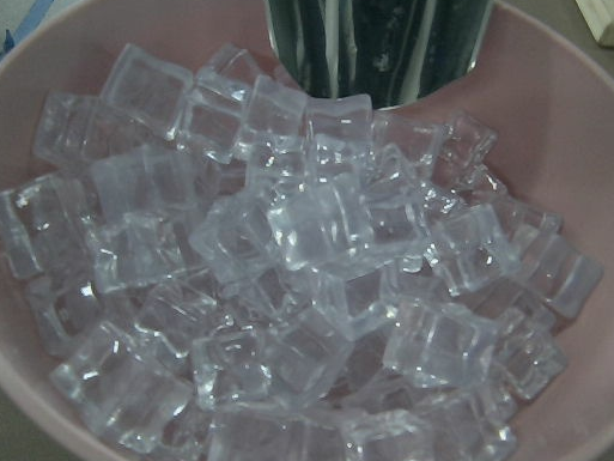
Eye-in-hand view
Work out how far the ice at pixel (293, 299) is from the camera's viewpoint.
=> 0.171 m
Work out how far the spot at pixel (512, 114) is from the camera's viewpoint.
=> 0.216 m
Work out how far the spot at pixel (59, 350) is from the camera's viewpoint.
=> 0.143 m
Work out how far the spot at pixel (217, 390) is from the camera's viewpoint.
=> 0.151 m
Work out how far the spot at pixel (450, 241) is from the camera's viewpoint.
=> 0.181 m
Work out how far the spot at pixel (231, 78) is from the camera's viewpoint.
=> 0.213 m
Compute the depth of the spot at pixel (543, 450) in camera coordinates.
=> 0.123 m
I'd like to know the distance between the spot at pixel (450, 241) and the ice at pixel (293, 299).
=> 0.055 m
